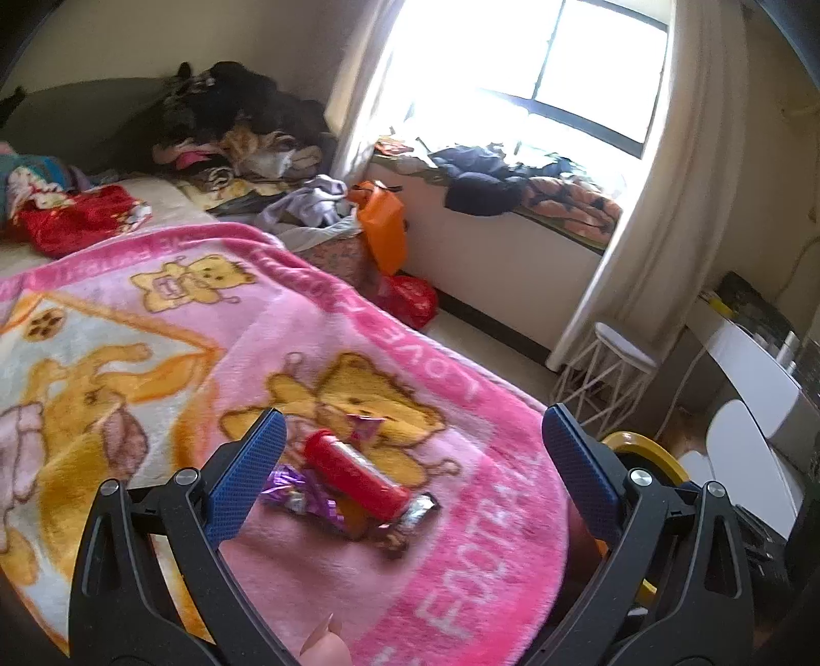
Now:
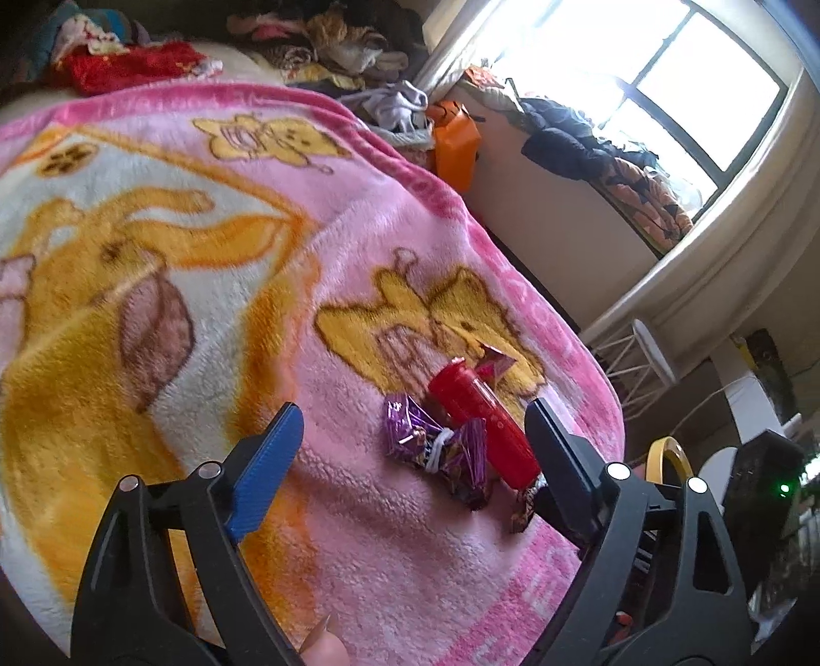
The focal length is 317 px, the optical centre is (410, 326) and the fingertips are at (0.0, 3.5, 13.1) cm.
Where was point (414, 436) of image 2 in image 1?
[276, 489]
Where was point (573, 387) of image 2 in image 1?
[479, 423]
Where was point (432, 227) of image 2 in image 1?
[321, 325]
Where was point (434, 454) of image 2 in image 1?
[302, 501]
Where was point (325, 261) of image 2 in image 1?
[221, 382]
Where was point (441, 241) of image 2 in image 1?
[326, 335]
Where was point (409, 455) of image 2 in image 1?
[279, 503]
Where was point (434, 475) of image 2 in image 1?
[305, 516]
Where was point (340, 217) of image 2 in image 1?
[237, 343]
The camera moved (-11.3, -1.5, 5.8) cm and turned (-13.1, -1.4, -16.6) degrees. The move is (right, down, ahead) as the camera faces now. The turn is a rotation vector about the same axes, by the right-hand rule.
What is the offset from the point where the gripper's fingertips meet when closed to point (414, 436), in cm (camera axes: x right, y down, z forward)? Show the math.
In image 1: (276, 489)
Lens distortion: too large to triangulate
Estimated depth ~ 15.3 cm
Right of the camera ~ 0.2 cm
Down from the camera ~ 5.6 cm
From the fingertips = (right, down, depth) - fingertips = (0.2, 5.6, 15.3) - (0.0, 3.5, 13.1) = (0.2, 2.1, 2.2) cm
Between the fingers? no
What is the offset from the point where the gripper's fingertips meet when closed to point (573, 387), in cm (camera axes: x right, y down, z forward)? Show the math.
In image 1: (479, 423)
Lens distortion: too large to triangulate
Estimated depth ~ 30.9 cm
Right of the camera ~ 17.8 cm
Down from the camera ~ 6.7 cm
From the fingertips = (right, down, depth) - fingertips = (17.8, 6.7, 30.9) - (0.0, 3.5, 13.1) = (17.8, 3.2, 17.8) cm
Between the fingers? no
